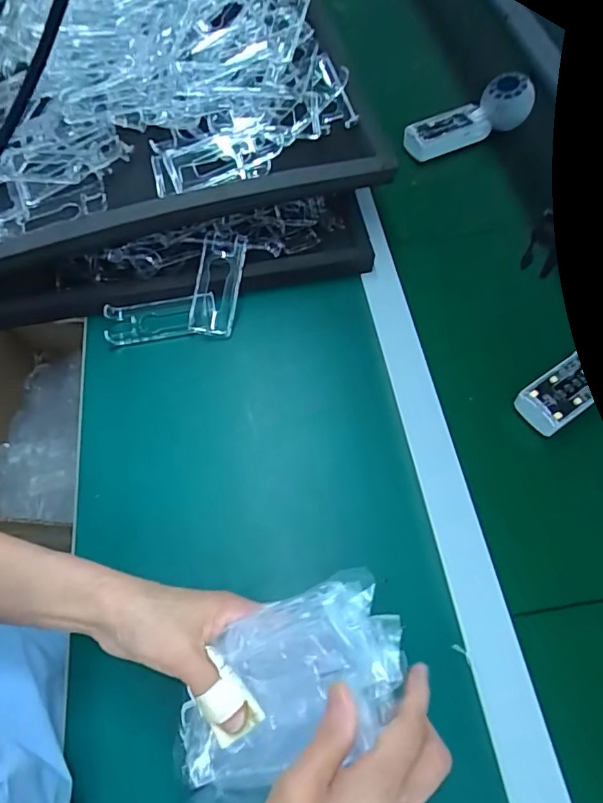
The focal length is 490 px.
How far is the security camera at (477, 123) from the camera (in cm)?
60.5
